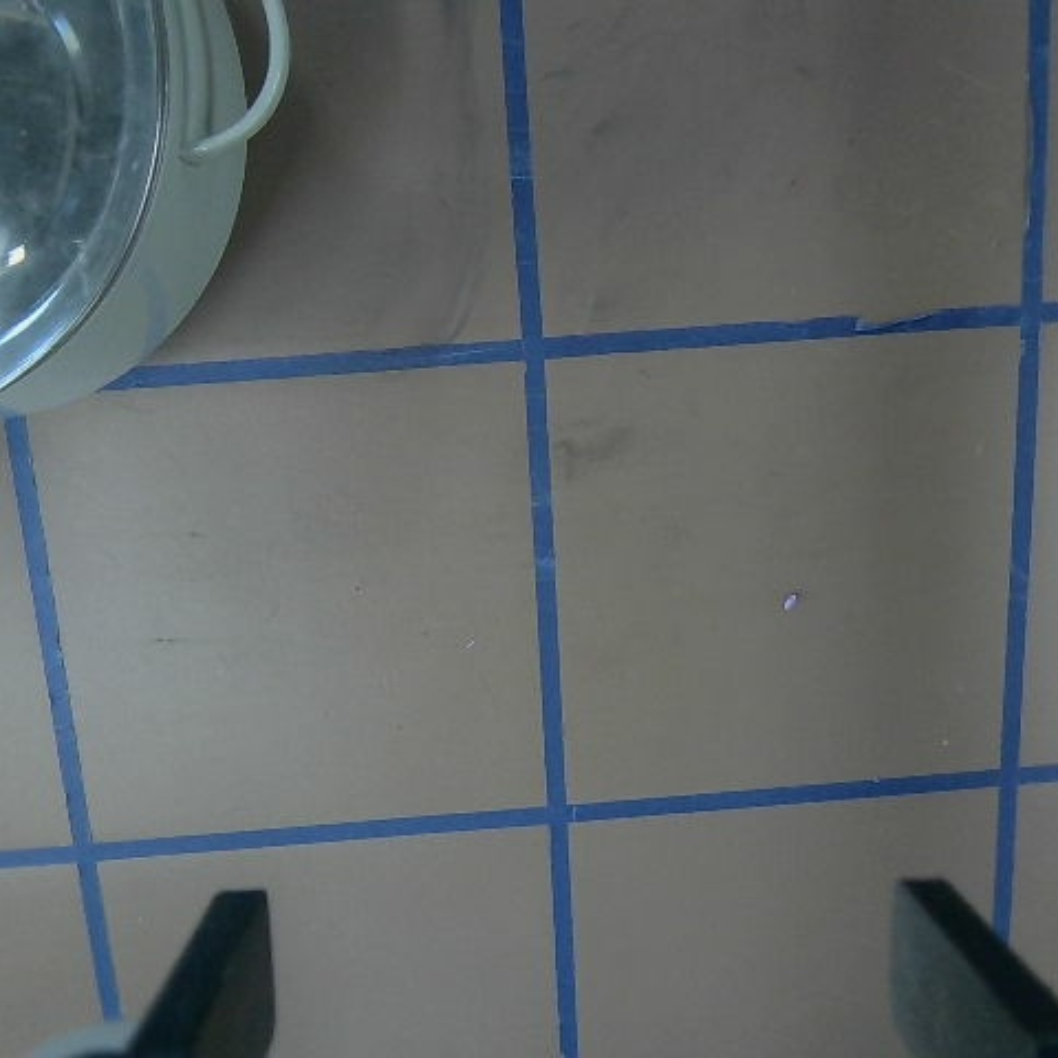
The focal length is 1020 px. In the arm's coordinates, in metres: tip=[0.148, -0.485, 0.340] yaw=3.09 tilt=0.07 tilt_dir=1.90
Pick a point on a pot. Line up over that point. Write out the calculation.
Pot: pixel (14, 170)
Where the gripper would land: (504, 538)
Gap right in the picture ≈ -0.176 m
Gap up in the picture ≈ 0.156 m
Picture right, in the arm's axes = (cos(yaw), sin(yaw)) = (cos(3.09), sin(3.09)) = (-0.999, 0.052)
Picture up, in the arm's axes = (-sin(yaw), cos(yaw)) = (-0.052, -0.999)
Move = gap right × picture right + gap up × picture up = -0.176 × (-0.999, 0.052) + 0.156 × (-0.052, -0.999) = (0.168, -0.165) m
Target = tip + move = (0.148, -0.485) + (0.168, -0.165) = (0.316, -0.650) m
Distance to move = √(0.168² + (-0.165)²) = 0.235 m
Already lined up (within 0.02 m)? 0.235 ≥ 0.02, so no
